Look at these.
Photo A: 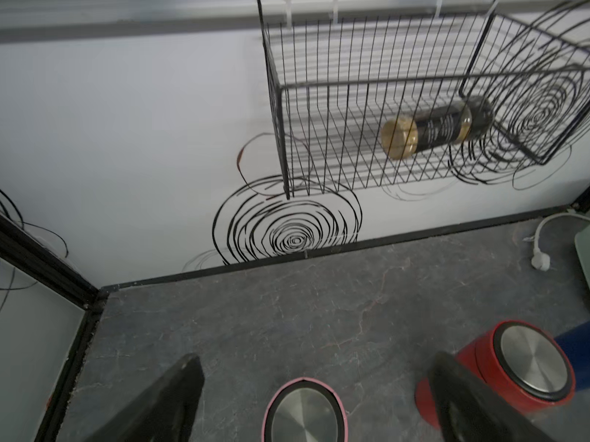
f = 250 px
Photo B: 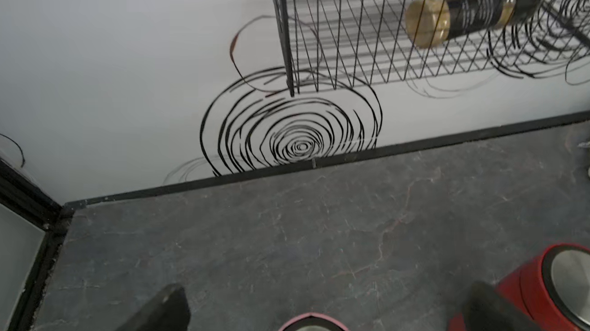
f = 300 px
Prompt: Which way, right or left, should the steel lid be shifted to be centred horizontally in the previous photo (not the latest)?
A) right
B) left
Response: B)

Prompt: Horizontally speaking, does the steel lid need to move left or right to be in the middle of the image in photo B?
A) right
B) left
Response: B)

